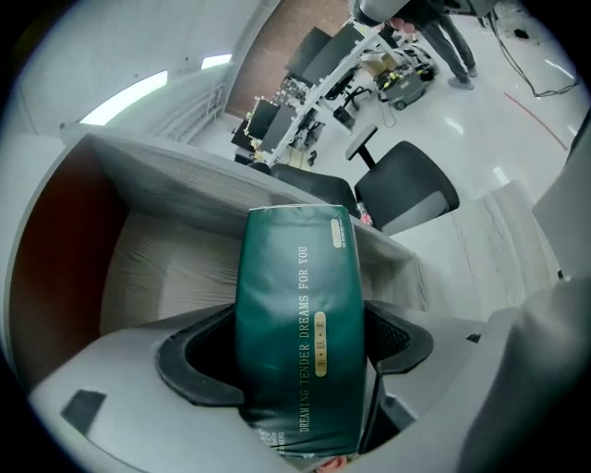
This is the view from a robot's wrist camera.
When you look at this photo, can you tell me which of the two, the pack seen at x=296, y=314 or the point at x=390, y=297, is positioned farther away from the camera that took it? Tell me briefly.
The point at x=390, y=297 is further.
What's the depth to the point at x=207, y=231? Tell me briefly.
Estimated at 18 centimeters.
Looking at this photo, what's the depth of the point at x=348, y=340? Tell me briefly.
Its depth is about 6 centimeters.
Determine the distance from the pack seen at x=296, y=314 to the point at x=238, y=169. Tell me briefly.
11 centimeters
